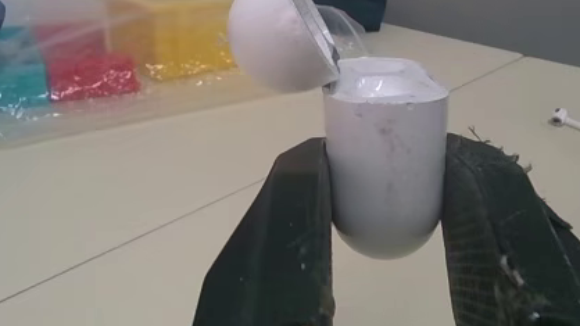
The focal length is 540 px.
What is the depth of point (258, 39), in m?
0.083
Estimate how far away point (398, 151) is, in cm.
8.2
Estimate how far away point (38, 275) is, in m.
0.255
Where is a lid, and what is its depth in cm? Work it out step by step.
Position in the image: (282, 45)
Edges: (236, 61), (319, 13)
Apparent size = sqrt((319 - 236)**2 + (61 - 13)**2) = 96 px
Real size ~ 1.6 cm
Distance from the camera = focal length * real size / apparent size = 540 * 1.6 / 96 = 9.0 cm
